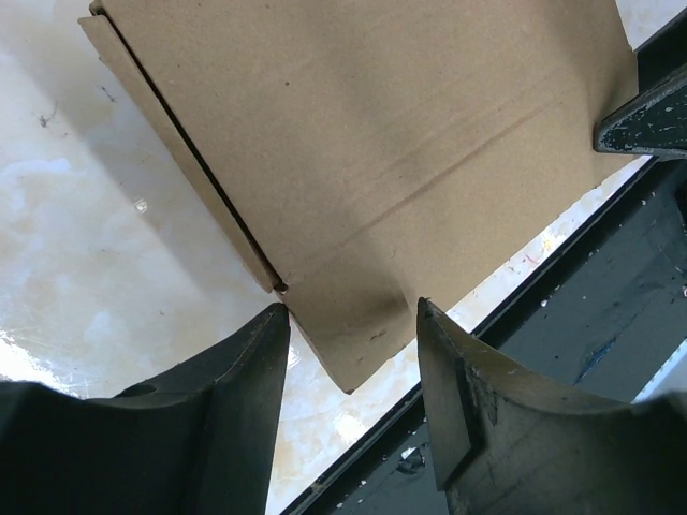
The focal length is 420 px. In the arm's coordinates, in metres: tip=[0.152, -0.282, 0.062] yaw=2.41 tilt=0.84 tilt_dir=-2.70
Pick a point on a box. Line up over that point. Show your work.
Box: pixel (378, 149)
Going straight down, the gripper lands at: (351, 312)
Gap right in the picture ≈ 0.005 m
Gap up in the picture ≈ 0.056 m
Picture right, in the arm's axes = (cos(yaw), sin(yaw)) = (cos(2.41), sin(2.41)) = (-0.744, 0.668)
Picture up, in the arm's axes = (-sin(yaw), cos(yaw)) = (-0.668, -0.744)
Move = gap right · picture right + gap up · picture up = 0.005 · (-0.744, 0.668) + 0.056 · (-0.668, -0.744) = (-0.041, -0.038) m
Target = tip + move = (0.152, -0.282) + (-0.041, -0.038) = (0.111, -0.320) m
Length of the move = √((-0.041)² + (-0.038)²) = 0.056 m
Lined up to begin with (within 0.02 m)? 0.056 ≥ 0.02, so no
